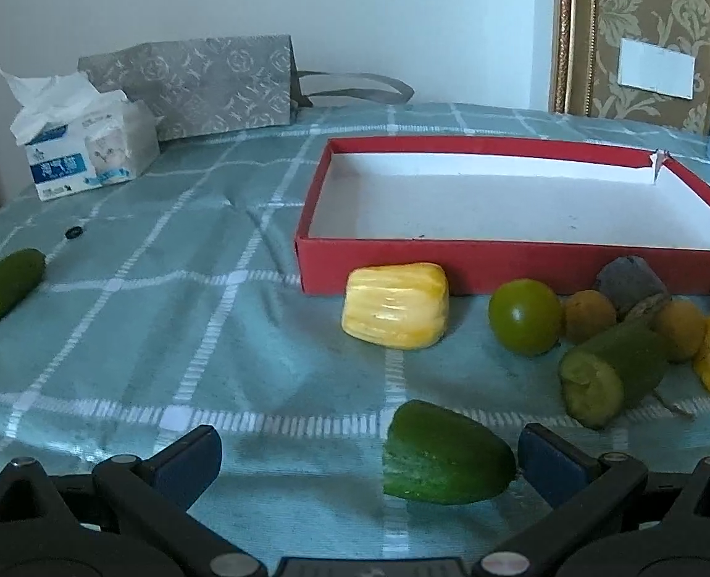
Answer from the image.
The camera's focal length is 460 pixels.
* **depth reading for the tissue box near (86, 152) (centimeters):** 41.3
* **the cucumber chunk near (610, 373) depth (centimeters):** 15.0
* **which nearer the grey paper bag near (203, 87) or the spot at pixel (491, 416):** spot at pixel (491, 416)
